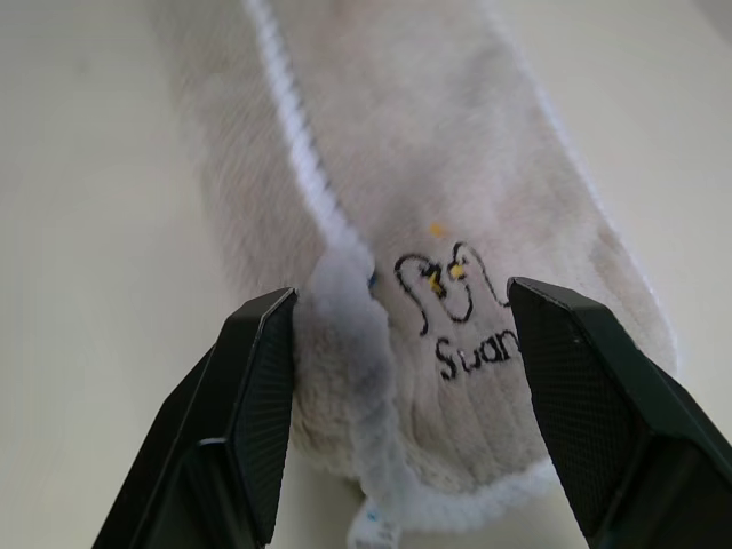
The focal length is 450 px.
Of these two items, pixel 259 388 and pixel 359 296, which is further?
pixel 359 296

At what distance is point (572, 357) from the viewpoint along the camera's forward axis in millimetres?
74

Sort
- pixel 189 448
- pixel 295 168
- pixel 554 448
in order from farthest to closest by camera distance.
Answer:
1. pixel 295 168
2. pixel 554 448
3. pixel 189 448

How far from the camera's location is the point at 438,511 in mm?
96

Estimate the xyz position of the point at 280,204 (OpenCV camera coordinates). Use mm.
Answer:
(-20, -17, 110)

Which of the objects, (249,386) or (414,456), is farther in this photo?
(414,456)

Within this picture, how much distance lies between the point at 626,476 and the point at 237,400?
0.178 feet

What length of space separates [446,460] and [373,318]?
0.119ft

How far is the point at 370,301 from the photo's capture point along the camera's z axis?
97mm

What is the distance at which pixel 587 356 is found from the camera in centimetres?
6.9

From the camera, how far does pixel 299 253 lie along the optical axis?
10.6 cm

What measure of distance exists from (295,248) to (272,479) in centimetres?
5.1

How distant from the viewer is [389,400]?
0.298ft

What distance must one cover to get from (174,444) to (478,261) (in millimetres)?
100

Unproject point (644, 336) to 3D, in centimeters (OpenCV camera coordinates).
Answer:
(10.5, 2.4, 16.8)

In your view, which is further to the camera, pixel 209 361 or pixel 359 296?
pixel 359 296

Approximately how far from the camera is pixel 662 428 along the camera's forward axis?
2.27 inches

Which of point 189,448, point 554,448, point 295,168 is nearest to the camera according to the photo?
point 189,448

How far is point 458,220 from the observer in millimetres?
138

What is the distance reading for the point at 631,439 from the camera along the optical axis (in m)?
0.060

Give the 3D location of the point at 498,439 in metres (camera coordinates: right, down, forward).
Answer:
(0.032, 0.040, 0.108)
